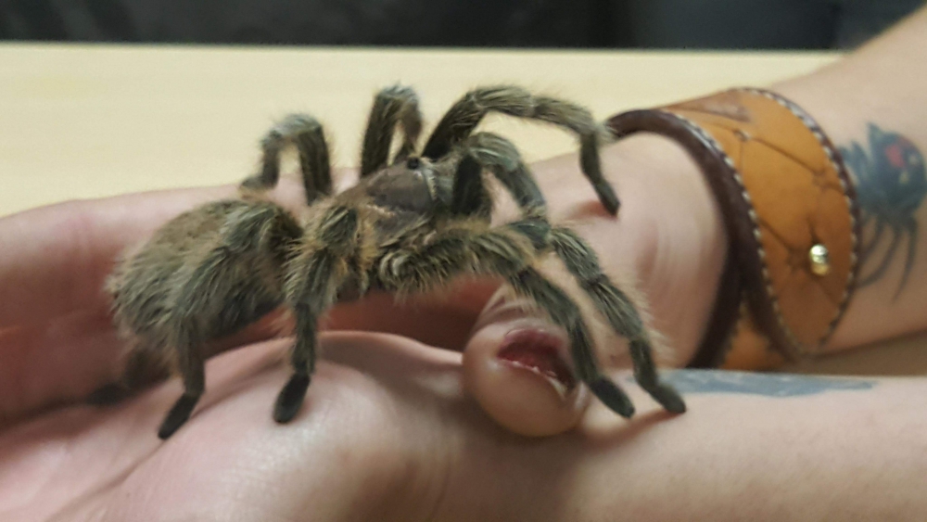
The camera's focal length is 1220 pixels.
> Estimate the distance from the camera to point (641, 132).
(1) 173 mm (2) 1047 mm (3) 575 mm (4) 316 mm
4
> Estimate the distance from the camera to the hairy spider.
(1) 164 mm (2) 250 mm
2
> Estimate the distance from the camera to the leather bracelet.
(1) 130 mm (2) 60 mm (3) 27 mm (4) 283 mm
4
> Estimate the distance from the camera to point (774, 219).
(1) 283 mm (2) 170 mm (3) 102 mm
1
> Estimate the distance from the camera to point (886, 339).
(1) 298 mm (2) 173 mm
1
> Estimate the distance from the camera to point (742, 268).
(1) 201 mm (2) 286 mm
2
